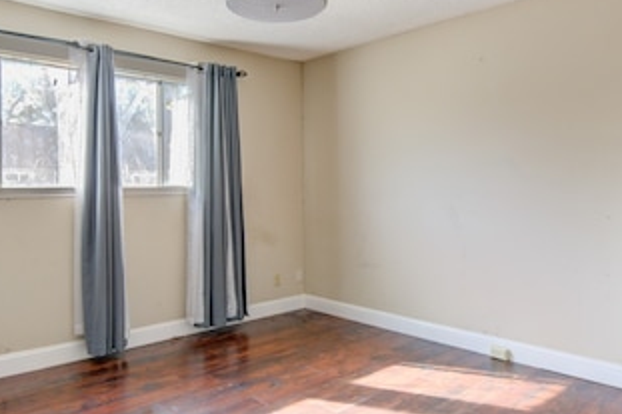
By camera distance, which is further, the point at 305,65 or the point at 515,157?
the point at 305,65

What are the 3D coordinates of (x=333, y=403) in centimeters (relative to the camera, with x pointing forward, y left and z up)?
(295, -12, -108)

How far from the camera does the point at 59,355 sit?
360cm

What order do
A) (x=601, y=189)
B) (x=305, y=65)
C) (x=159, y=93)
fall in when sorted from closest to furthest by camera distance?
1. (x=601, y=189)
2. (x=159, y=93)
3. (x=305, y=65)

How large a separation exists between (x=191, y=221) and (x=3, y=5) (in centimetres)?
198

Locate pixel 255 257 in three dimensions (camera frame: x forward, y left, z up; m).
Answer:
(4.79, 0.51, -0.45)

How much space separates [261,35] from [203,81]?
23.9 inches

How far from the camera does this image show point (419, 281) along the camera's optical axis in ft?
13.7

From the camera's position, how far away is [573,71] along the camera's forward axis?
3.23 metres

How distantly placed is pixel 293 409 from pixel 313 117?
115 inches

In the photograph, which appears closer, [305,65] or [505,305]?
[505,305]

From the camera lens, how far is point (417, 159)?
13.7 feet

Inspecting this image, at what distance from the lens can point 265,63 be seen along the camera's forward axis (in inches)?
189

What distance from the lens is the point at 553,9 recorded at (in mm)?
3295

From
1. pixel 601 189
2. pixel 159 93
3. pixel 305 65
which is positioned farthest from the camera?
pixel 305 65

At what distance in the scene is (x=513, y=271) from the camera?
3.60m

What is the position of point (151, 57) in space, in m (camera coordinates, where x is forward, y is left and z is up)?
(4.01, 1.24, 1.17)

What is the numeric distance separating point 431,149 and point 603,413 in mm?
2069

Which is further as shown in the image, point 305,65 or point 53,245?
point 305,65

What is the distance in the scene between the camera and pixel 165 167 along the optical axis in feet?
13.9

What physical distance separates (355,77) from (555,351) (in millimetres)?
2681

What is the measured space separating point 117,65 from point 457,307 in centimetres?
309

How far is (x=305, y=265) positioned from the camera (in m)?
5.16
